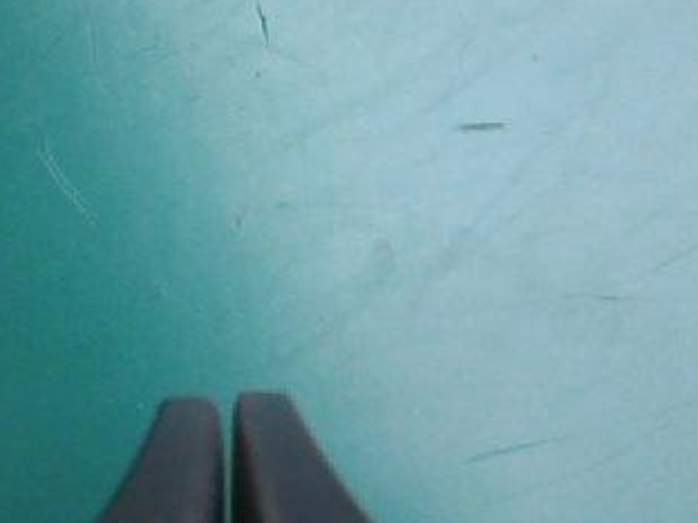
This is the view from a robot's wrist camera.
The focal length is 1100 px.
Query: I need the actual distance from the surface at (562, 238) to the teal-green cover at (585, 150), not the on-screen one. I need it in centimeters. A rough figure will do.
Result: 2
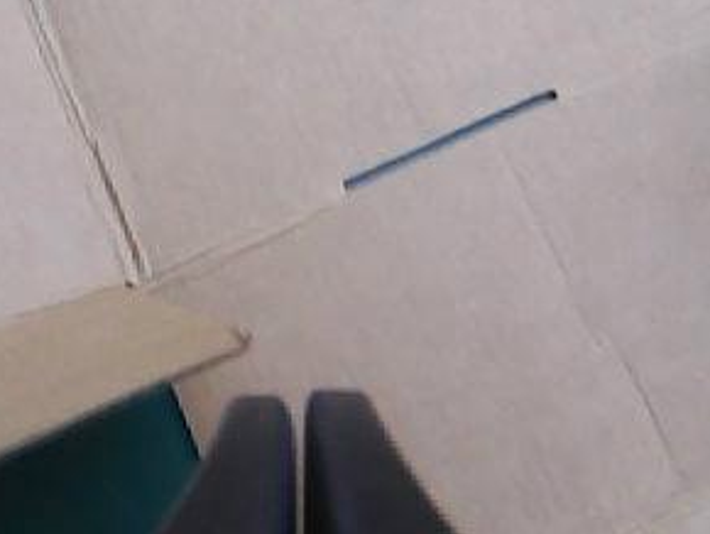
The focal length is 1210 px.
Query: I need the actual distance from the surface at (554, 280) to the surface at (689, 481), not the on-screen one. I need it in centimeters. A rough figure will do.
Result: 6
